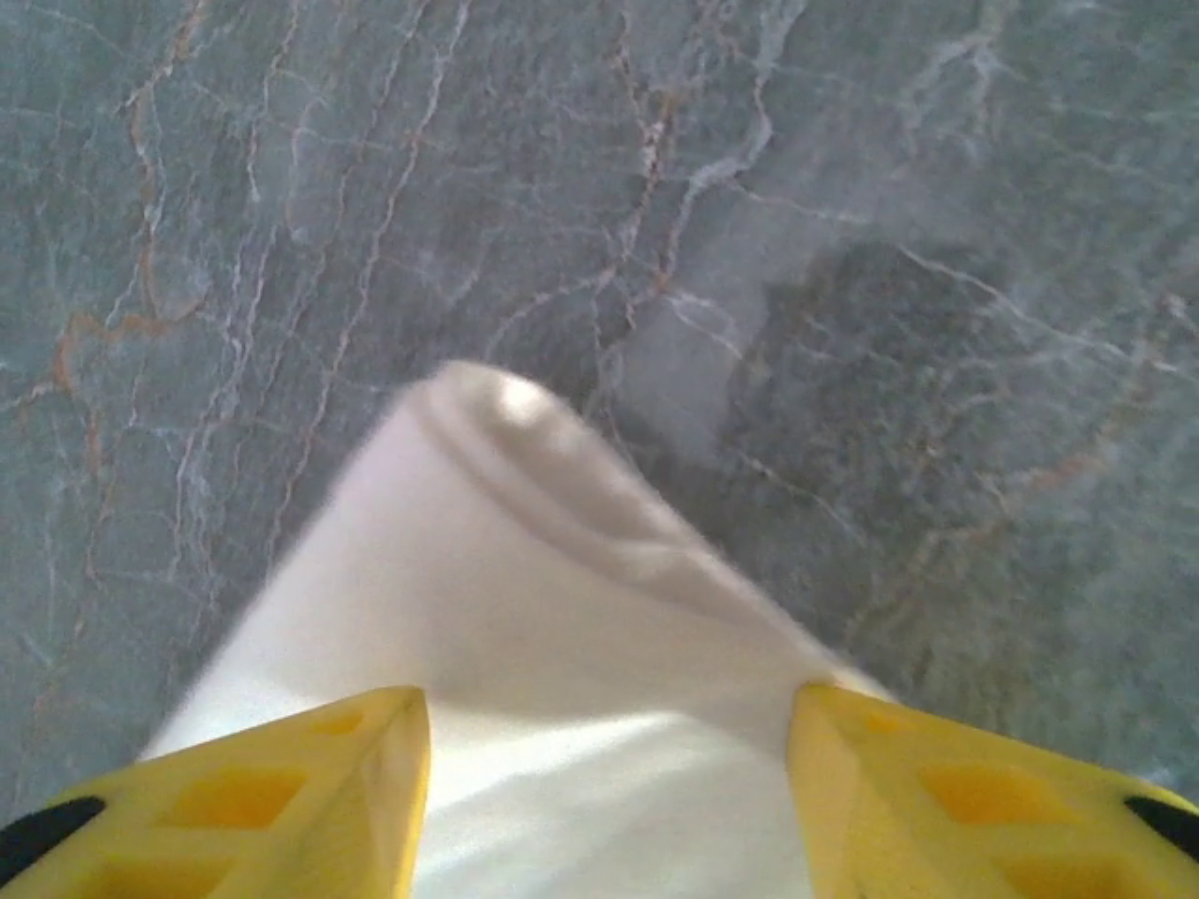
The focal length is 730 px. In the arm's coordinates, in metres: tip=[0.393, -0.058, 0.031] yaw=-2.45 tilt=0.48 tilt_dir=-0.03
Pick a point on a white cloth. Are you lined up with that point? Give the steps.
White cloth: at (489, 562)
Where the gripper would land: (643, 675)
Gap right in the picture ≈ -0.024 m
Gap up in the picture ≈ 0.015 m
Picture right, in the arm's axes = (cos(yaw), sin(yaw)) = (cos(-2.45), sin(-2.45)) = (-0.770, -0.638)
Picture up, in the arm's axes = (-sin(yaw), cos(yaw)) = (0.638, -0.770)
Move = gap right × picture right + gap up × picture up = -0.024 × (-0.770, -0.638) + 0.015 × (0.638, -0.770) = (0.028, 0.004) m
Target = tip + move = (0.393, -0.058) + (0.028, 0.004) = (0.421, -0.054) m
Length of the move = √(0.028² + 0.004²) = 0.028 m
Lined up (within 0.02 m)? 0.028 ≥ 0.02, so no
